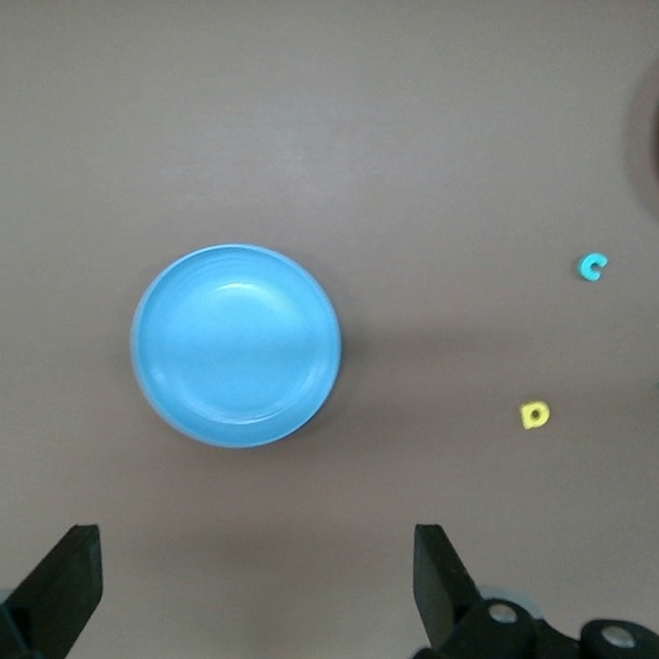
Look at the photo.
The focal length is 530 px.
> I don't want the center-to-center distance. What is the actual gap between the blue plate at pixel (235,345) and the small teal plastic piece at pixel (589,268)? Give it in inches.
9.2
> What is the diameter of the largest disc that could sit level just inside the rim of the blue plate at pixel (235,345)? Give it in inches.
7.4
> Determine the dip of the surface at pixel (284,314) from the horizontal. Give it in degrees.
4
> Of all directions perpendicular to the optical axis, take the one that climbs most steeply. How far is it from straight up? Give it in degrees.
80
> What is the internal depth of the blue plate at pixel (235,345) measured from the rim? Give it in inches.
0.8
